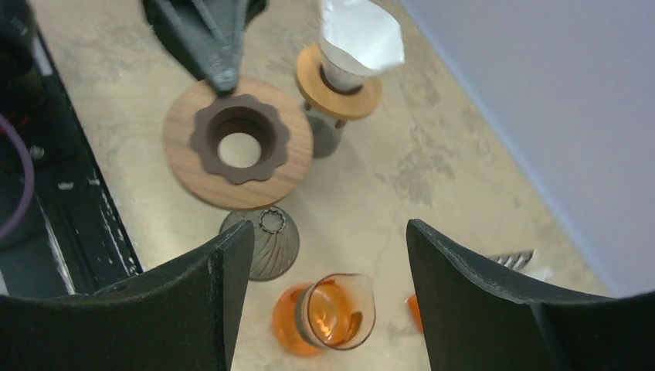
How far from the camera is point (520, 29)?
0.645 metres

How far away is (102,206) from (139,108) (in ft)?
0.500

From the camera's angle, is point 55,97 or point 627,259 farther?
point 627,259

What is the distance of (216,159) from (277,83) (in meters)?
0.392

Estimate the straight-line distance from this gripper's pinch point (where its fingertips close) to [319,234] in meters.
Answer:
0.343

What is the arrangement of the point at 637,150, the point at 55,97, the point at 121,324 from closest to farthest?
the point at 121,324 → the point at 55,97 → the point at 637,150

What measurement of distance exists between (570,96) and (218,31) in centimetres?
65.1

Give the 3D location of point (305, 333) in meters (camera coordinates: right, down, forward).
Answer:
(-0.028, 0.140, 0.328)

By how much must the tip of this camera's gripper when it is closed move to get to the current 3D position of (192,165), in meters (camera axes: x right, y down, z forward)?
(-0.088, -0.031, 0.062)

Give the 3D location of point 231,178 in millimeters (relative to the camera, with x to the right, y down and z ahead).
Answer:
(-66, -8, 216)

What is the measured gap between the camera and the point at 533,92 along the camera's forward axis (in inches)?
26.24

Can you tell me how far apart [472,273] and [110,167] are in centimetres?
47.1

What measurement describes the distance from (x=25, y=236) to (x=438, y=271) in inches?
17.55

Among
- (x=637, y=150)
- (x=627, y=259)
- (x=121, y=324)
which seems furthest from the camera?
(x=627, y=259)

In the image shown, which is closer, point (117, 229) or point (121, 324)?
point (121, 324)

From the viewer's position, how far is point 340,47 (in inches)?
13.41

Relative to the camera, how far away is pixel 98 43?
0.489m

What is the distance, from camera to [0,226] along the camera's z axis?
355 mm

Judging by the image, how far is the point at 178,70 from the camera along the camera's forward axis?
1.693ft

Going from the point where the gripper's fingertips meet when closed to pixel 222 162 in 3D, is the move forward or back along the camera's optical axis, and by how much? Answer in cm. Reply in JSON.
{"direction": "forward", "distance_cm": 6.8}

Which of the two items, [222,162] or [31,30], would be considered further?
[31,30]

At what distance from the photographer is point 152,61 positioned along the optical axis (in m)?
0.508

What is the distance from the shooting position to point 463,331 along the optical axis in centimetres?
8.7

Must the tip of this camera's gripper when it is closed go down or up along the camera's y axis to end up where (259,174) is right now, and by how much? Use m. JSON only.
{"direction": "up", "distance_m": 0.026}

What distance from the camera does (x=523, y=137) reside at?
71.5cm

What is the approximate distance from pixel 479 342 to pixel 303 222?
0.417 m

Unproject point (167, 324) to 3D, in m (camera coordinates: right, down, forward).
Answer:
(-0.036, 0.029, 0.073)
